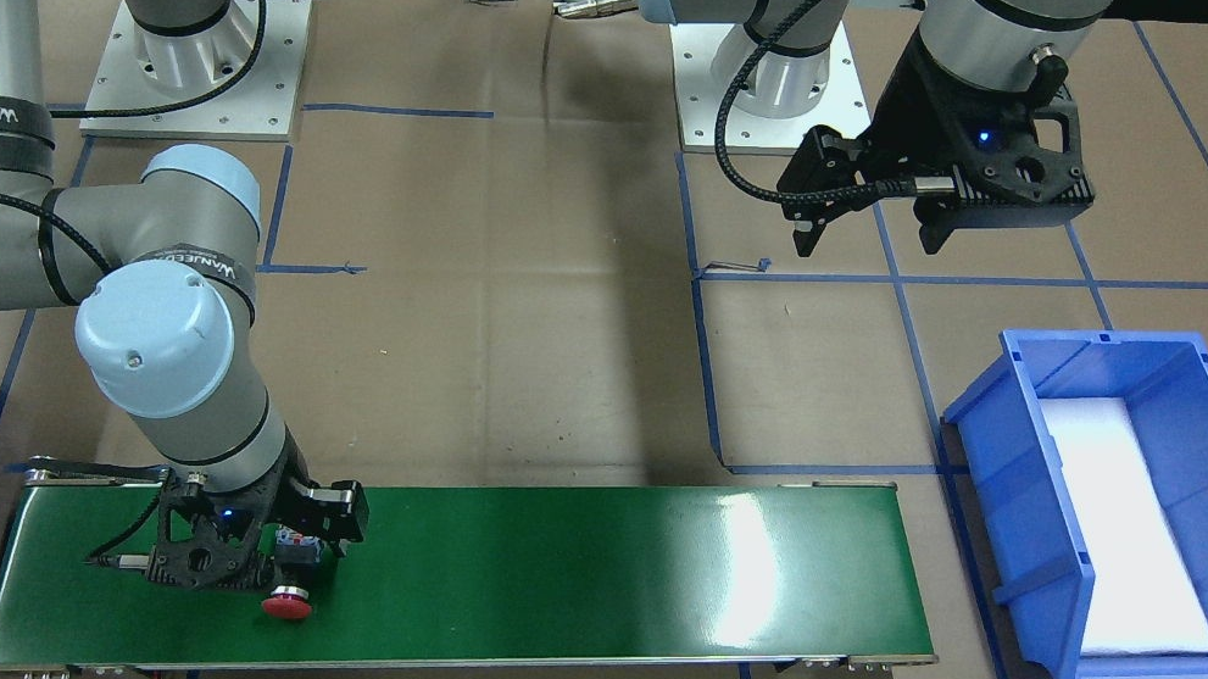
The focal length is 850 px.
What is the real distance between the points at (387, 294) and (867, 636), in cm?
59.1
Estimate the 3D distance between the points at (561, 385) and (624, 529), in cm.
19.4
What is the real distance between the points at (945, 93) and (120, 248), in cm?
47.7
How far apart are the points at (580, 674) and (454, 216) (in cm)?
52.8
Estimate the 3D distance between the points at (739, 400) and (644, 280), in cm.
17.8
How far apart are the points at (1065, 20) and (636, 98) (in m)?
0.75
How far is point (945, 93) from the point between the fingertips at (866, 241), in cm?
16.5
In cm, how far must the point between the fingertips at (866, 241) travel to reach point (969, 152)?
17.3
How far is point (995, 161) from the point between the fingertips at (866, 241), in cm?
17.6
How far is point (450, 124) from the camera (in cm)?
108.8
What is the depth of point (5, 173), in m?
0.52
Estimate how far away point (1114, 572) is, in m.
0.80
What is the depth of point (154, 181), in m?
0.54
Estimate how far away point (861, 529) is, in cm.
77.0
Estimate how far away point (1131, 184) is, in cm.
109.3
